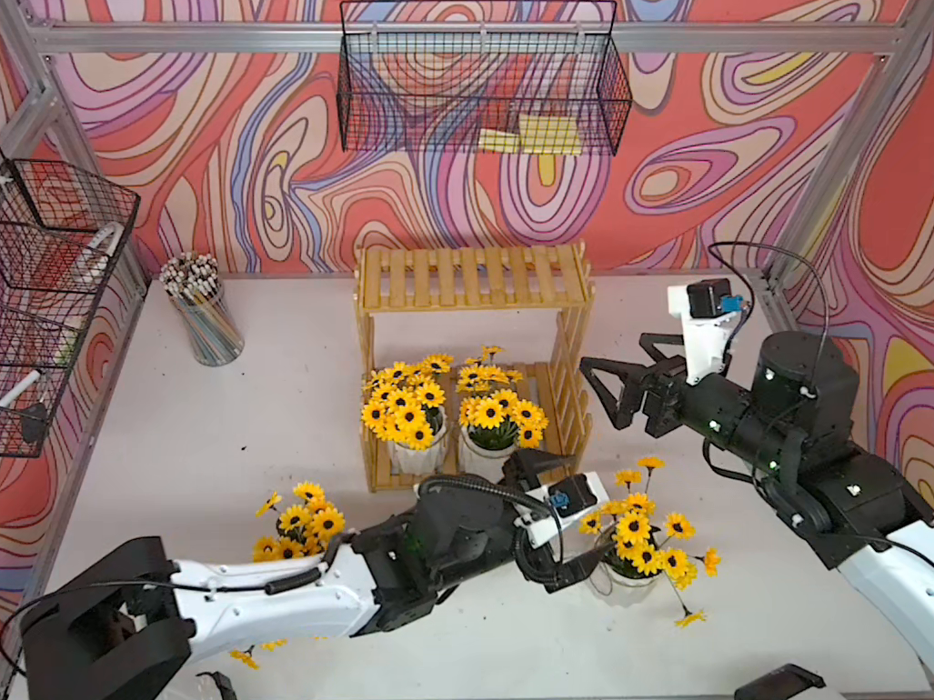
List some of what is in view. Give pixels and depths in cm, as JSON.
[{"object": "cup of pencils", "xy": [202, 282], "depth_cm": 96.4}]
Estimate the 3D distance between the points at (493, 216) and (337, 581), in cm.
78.3
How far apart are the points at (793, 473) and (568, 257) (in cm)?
41.2
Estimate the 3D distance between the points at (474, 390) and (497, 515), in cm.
30.1
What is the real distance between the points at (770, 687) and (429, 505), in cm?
41.1
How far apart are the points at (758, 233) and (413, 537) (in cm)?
94.6
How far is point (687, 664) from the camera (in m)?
0.814
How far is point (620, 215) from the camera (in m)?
1.178
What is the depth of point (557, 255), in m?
0.868
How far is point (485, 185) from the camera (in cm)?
113.1
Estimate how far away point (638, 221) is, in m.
1.190
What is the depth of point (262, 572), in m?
0.511
